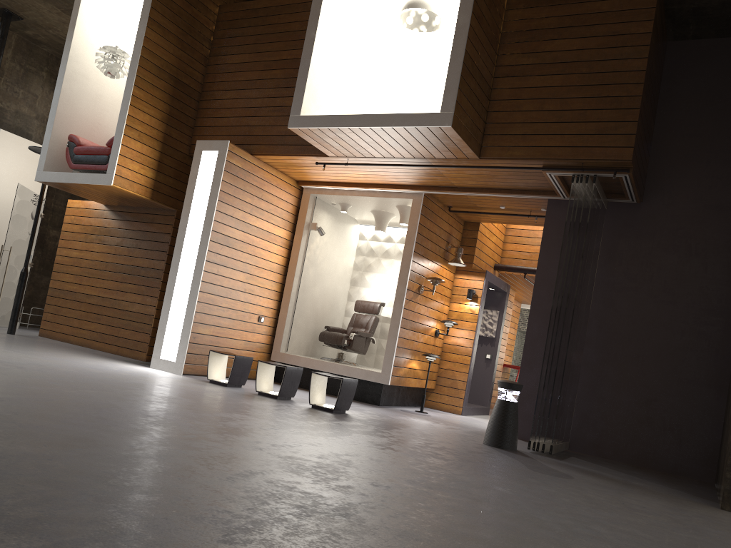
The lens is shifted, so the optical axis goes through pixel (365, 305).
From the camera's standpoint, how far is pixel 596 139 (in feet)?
21.3

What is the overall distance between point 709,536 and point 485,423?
5.34m

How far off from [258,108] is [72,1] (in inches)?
140

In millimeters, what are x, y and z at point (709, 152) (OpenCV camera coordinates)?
(3970, -1767, 7287)

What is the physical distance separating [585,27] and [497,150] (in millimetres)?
1552

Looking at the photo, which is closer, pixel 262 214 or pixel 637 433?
pixel 637 433

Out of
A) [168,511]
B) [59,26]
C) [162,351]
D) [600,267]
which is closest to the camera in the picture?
[168,511]

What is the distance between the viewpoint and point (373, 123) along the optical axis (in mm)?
6683

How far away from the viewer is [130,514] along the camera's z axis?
7.50 ft

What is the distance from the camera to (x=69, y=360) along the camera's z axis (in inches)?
286

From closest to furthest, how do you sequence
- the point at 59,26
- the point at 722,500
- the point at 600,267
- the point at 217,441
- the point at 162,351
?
the point at 217,441 < the point at 722,500 < the point at 600,267 < the point at 162,351 < the point at 59,26

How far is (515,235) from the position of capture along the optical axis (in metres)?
11.3

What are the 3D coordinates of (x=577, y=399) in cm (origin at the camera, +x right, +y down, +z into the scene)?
(254, 112, 755)

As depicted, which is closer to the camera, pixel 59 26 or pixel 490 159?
pixel 490 159

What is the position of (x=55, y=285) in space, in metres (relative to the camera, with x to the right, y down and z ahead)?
(-4.98, -0.33, 10.15)

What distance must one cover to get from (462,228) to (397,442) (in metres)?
5.50

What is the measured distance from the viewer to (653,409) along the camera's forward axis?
7.17 meters

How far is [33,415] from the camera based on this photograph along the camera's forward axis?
3747 millimetres

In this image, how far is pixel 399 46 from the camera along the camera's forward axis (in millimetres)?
8716

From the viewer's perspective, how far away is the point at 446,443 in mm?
6029

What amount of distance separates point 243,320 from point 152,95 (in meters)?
3.28

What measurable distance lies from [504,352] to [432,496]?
1146cm

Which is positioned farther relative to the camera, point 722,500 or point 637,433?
point 637,433
